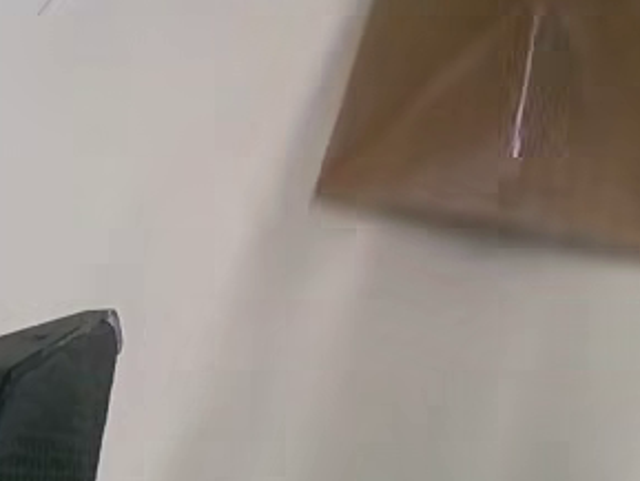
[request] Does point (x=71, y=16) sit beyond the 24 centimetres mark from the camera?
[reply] yes
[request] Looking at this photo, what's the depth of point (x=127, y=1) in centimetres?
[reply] Maybe 31.5 centimetres.
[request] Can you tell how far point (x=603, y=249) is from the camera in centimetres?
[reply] Approximately 22.5 centimetres.
